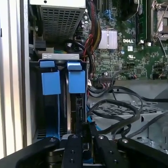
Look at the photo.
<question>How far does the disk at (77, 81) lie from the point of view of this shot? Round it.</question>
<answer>17 centimeters</answer>
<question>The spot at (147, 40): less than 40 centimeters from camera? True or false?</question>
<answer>true</answer>
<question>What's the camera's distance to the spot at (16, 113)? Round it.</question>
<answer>29 centimeters</answer>
